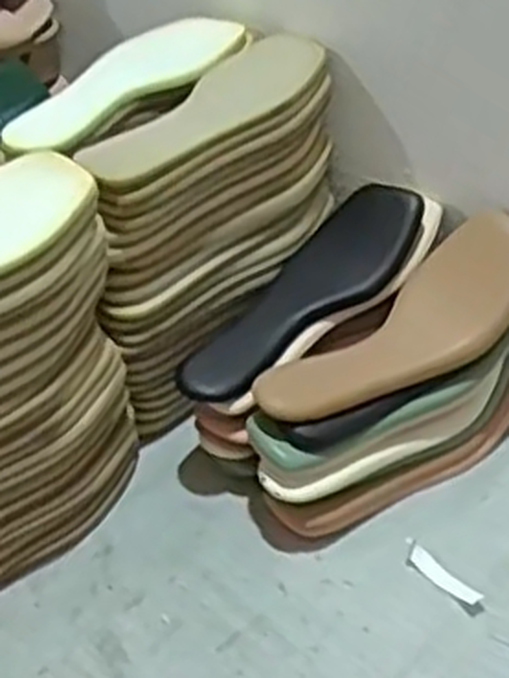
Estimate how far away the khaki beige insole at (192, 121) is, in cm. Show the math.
Edge pixels: (98, 179), (318, 44)
Actual size: about 18.8 cm
Size in the image = sqrt((318 - 98)^2 + (179 - 44)^2) = 258 px
Focal length: about 1060 px
Depth = focal length * actual size / size in the image = 1060 * 18.8 / 258 = 77.2 cm
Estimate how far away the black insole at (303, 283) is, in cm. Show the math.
Edge pixels: (207, 402), (417, 192)
Actual size: about 22.2 cm
Size in the image = sqrt((417 - 207)^2 + (402 - 192)^2) = 297 px
Depth = focal length * actual size / size in the image = 1060 * 22.2 / 297 = 79.2 cm
